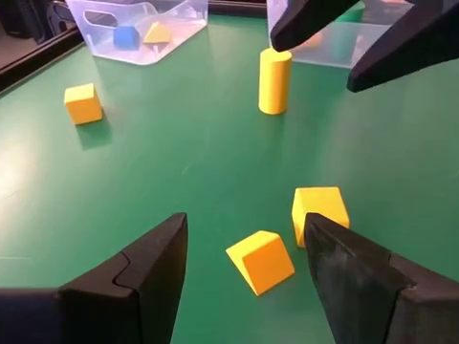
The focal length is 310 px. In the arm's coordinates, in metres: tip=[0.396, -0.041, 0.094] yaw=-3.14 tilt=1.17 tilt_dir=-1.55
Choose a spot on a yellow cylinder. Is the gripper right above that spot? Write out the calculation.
Yellow cylinder: at (275, 80)
Where the gripper would land: (248, 337)
Gap right in the image ≈ 0.040 m
Gap up in the image ≈ 0.221 m
Image right, in the arm's axes = (cos(yaw), sin(yaw)) = (cos(-3.14), sin(-3.14)) = (-1.000, -0.002)
Image up, in the arm's axes = (-sin(yaw), cos(yaw)) = (0.002, -1.000)
Move = gap right · image right + gap up · image up = 0.040 · (-1.000, -0.002) + 0.221 · (0.002, -1.000) = (-0.040, -0.221) m
Goal = tip + move = (0.396, -0.041) + (-0.040, -0.221) = (0.356, -0.262) m
Length of the move = √((-0.040)² + (-0.221)²) = 0.225 m
Lined up (within 0.02 m)? 0.225 ≥ 0.02, so no
